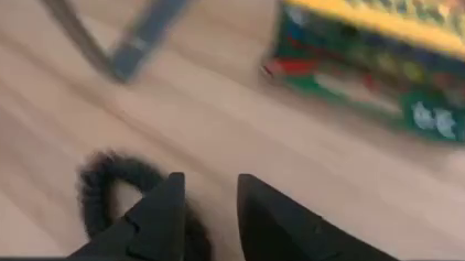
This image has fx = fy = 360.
Q: pointing at the glossy crayon box @ (408, 31): required horizontal and vertical move
(Unit: centimeters)
A: right: 5.5 cm; up: 4.5 cm
Q: How far is the glossy crayon box @ (408, 31) from where the picture was taken? (Unit: centimeters)
A: approx. 10.4 cm
